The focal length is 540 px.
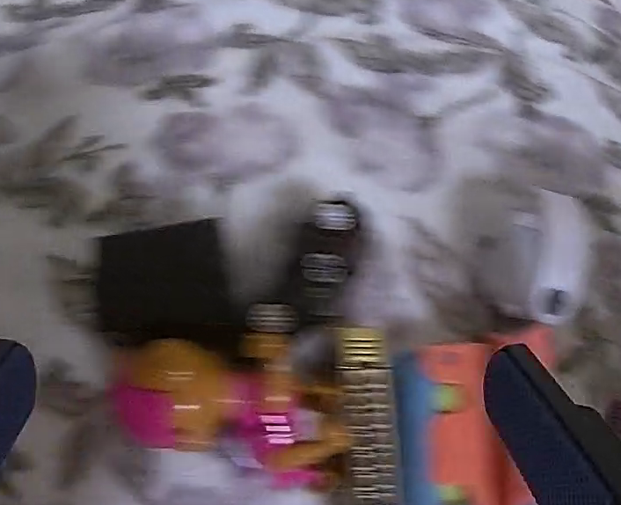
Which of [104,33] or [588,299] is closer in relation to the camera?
[588,299]

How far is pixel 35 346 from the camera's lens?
0.20 metres

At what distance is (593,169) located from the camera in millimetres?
250

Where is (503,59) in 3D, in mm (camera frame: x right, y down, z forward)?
(108, -102, 271)

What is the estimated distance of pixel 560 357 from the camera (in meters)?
0.21

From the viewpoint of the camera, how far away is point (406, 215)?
0.763 feet

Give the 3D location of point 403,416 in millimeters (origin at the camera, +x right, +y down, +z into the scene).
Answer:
(33, 58, 185)

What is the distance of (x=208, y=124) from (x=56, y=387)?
13.5cm

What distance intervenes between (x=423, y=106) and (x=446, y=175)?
0.129ft

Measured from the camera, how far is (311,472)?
17.5 cm

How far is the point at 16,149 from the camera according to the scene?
0.23 meters

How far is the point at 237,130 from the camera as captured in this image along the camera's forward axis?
0.24 metres

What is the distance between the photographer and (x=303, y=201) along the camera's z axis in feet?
0.76

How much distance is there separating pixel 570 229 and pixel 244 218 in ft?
0.43

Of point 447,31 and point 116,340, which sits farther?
point 447,31

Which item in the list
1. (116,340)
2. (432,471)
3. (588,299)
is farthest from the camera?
(588,299)

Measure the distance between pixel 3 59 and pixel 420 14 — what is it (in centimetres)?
23.4

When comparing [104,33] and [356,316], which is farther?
[104,33]

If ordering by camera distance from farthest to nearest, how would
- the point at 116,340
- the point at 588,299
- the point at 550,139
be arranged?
the point at 550,139 > the point at 588,299 > the point at 116,340

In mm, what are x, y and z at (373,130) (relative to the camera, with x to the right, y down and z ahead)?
(30, -56, 247)

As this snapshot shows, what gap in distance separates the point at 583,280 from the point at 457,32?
0.15 m

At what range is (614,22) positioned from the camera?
296 mm

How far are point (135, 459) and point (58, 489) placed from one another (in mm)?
33
